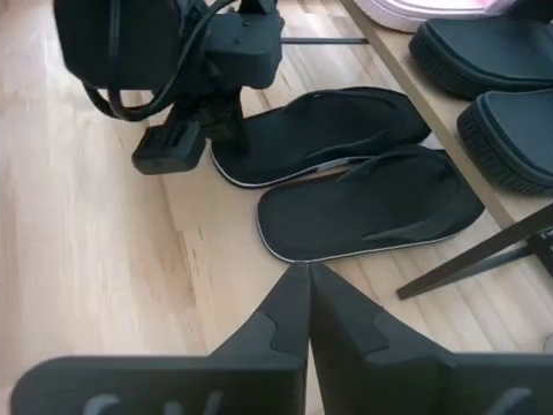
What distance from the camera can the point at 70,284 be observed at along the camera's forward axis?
0.292 metres

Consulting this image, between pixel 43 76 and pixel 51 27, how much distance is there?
89 mm

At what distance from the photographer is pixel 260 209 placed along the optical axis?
1.170 ft

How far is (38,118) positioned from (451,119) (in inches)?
14.95

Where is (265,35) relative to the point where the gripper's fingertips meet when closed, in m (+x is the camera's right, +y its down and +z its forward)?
(-0.018, -0.140, 0.155)

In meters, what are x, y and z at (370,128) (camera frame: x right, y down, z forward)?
(0.104, -0.087, 0.416)

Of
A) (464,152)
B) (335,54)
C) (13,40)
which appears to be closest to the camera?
(464,152)

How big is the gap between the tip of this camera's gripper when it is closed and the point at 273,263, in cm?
23.7

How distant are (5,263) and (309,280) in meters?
0.296

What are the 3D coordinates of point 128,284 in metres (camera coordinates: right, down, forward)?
(-0.120, 0.062, 0.303)

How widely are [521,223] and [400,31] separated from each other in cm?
19.4

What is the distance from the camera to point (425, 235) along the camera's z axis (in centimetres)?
37.3

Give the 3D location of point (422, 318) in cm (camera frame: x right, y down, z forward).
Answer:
(13.5, 10.3, 34.7)

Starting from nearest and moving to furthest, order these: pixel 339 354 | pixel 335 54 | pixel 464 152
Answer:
pixel 339 354
pixel 464 152
pixel 335 54

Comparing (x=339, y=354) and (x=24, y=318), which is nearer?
(x=339, y=354)

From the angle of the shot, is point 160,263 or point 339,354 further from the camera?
point 160,263

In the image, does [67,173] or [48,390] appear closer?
[48,390]

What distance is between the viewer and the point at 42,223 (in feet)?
1.029

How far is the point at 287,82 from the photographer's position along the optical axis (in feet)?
1.616

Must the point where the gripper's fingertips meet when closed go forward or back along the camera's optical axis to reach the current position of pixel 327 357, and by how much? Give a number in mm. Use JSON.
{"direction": "back", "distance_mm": 26}

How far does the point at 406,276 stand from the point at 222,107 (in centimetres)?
23.5

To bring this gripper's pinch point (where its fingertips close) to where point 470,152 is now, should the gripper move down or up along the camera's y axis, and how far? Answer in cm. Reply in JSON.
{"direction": "up", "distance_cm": 5.7}

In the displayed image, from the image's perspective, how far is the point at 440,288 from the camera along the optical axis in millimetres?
370

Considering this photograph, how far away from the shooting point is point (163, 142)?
27.7 cm

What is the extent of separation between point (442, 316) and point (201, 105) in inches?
11.41

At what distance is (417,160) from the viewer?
0.409 metres

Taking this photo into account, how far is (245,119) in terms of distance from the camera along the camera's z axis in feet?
1.355
